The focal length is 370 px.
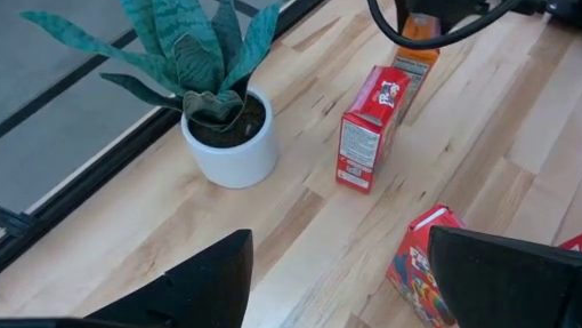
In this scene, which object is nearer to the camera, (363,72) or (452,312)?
(452,312)

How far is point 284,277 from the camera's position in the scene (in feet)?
1.237

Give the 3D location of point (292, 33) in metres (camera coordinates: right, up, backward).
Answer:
(0.003, 0.200, -0.578)

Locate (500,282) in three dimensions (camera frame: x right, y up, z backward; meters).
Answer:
(0.042, -0.024, -0.070)

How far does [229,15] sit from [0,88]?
6.569 feet

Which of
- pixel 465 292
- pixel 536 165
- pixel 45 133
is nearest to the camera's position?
pixel 465 292

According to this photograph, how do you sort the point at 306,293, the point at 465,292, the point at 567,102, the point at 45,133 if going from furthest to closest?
the point at 45,133, the point at 567,102, the point at 306,293, the point at 465,292

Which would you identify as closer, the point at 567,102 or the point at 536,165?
the point at 536,165

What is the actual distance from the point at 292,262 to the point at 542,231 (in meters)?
0.277

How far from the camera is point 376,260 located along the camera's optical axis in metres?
0.383

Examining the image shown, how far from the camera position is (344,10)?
1.985ft

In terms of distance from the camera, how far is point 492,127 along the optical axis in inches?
18.43

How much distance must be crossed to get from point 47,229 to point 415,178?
42.1cm

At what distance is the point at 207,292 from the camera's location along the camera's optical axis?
73 mm

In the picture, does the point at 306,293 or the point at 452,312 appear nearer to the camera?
the point at 452,312

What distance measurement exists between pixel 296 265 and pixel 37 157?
1.631 meters

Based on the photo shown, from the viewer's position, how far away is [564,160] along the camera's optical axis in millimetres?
435

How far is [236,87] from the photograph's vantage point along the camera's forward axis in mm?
346

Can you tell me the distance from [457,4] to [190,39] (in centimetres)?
21.5

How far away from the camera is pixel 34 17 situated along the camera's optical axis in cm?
26.1

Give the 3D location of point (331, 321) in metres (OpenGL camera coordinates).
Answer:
(0.039, -0.153, -0.351)

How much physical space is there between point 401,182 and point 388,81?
0.136 metres

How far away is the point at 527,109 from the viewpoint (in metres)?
0.480
